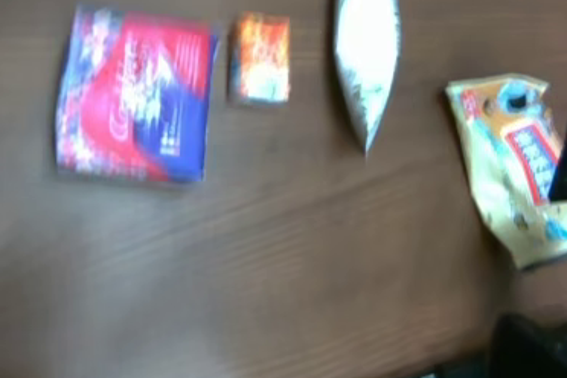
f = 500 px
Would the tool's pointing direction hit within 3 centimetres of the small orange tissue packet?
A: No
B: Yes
A
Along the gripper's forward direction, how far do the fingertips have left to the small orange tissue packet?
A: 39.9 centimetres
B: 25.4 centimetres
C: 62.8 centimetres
A
